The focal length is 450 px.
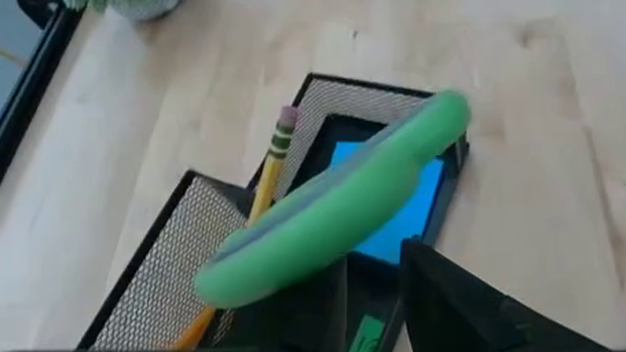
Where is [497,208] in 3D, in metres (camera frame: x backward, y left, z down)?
(-0.262, -0.110, 0.019)

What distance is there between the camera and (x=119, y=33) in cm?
48.4

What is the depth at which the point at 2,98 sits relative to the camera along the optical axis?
2.08 metres

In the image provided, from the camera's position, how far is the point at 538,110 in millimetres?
283

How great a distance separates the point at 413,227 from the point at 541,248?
7.1 centimetres

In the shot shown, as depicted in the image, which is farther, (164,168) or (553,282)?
(164,168)

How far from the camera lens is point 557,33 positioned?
307mm

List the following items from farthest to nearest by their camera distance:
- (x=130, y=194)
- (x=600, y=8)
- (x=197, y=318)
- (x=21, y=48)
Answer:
1. (x=21, y=48)
2. (x=130, y=194)
3. (x=600, y=8)
4. (x=197, y=318)

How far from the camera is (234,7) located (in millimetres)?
441

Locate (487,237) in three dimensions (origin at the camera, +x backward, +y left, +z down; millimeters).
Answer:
(-255, -102, 36)

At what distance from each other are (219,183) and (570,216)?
193mm

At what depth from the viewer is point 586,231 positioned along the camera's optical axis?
0.24 meters

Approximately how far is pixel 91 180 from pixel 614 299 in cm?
38.5

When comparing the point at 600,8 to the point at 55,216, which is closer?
the point at 600,8

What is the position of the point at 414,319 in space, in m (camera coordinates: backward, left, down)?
(-0.090, -0.021, 0.029)

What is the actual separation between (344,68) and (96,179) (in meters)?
0.23

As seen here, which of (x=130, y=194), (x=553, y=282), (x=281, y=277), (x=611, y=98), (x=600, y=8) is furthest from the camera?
(x=130, y=194)

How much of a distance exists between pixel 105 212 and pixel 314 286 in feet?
1.08

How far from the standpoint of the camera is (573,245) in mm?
238

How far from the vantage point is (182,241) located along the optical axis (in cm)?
20.5

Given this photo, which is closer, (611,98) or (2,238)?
(611,98)

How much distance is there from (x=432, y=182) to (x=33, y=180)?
356 millimetres

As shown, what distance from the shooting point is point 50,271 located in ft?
1.15
